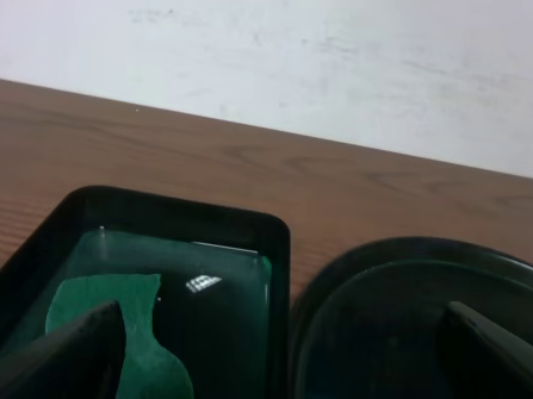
Is the green sponge near (155, 375) left or right of the robot hand? Use a full sentence.
Horizontally, the green sponge near (155, 375) is offset from the gripper to the left.
How much does the wrist need to advance for the fingertips to be even with the green sponge near (155, 375)? Use a full sentence.
Along the tool axis, the green sponge near (155, 375) sits beyond the tool tip by 0.074 m.
